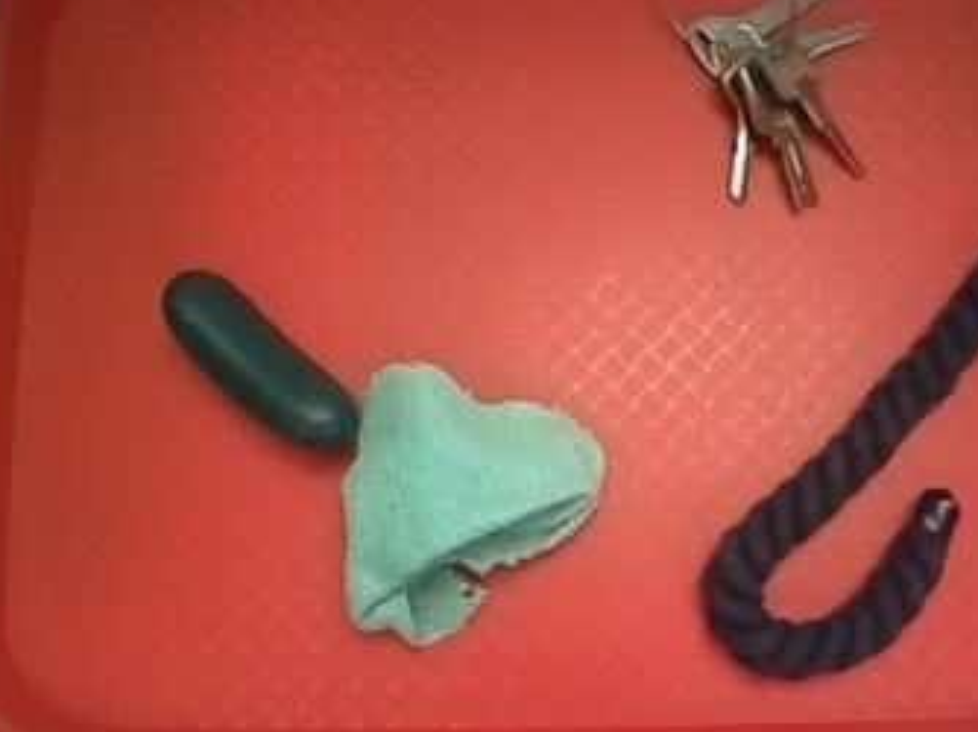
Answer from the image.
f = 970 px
Would the pickle overhang the gripper less than the tray at (320,57) does? yes
Would you advise leaving a bigger empty area for the tray at (320,57) than for the pickle on a desk? yes
If this photo were printed on thin paper, held up to a light and viewed from the back, on which side would the pickle be: right or left? right
